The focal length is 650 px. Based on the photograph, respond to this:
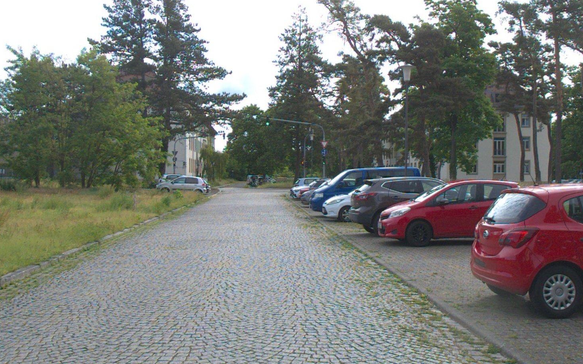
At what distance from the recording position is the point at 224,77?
71.6 m

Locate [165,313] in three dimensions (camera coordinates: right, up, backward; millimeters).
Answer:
(-1417, -1412, -7345)

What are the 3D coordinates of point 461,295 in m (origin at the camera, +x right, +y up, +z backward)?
(2.33, -1.48, -8.82)

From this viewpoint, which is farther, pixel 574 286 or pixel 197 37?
pixel 197 37

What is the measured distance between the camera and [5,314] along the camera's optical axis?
756cm

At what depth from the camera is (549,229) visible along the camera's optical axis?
7.44 m

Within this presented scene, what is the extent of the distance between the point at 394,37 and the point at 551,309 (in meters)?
47.0

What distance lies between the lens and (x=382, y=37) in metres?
50.5

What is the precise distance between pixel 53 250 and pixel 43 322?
6.05m

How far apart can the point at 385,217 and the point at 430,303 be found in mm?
7770

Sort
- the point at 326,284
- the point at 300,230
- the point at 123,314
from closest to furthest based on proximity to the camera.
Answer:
1. the point at 123,314
2. the point at 326,284
3. the point at 300,230

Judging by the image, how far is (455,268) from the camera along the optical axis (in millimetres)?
11344

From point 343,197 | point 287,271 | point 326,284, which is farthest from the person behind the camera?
point 343,197

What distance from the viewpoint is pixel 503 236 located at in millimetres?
7798

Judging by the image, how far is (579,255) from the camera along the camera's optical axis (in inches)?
290

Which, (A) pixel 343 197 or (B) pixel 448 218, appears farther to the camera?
(A) pixel 343 197

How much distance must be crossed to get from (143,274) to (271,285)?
2420mm

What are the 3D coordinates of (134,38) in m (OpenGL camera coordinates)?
(-16.02, 13.97, -66.18)

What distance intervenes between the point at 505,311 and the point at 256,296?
3.10m

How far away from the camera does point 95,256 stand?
1335 centimetres

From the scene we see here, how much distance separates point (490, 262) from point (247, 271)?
4.07m

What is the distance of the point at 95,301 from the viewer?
8.15 m
